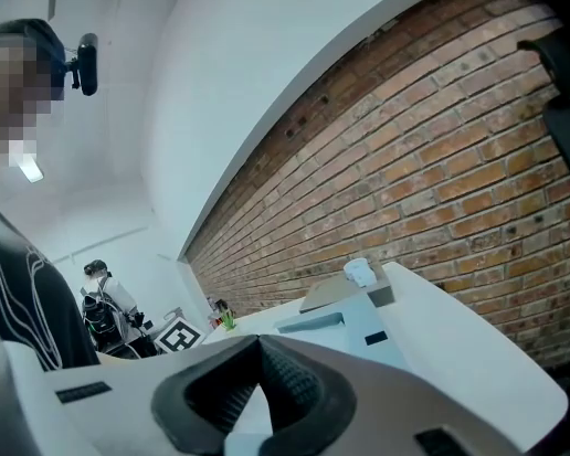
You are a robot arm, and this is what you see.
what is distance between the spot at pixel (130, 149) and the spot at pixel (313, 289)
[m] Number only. 2.840
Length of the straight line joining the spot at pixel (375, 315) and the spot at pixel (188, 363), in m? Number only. 0.289
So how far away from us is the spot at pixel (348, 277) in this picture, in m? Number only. 0.462
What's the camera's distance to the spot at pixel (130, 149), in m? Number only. 1.678
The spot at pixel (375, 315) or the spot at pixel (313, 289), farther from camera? spot at pixel (313, 289)
